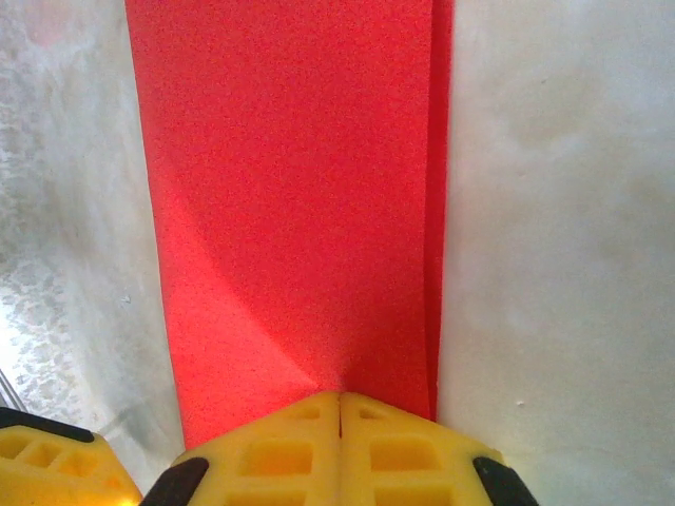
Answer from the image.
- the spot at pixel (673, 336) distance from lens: 2 inches.
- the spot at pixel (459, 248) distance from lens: 3 inches.
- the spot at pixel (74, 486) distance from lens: 5 inches.
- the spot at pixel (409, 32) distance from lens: 3 inches.
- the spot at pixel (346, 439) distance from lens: 3 inches.
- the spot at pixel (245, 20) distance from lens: 4 inches.
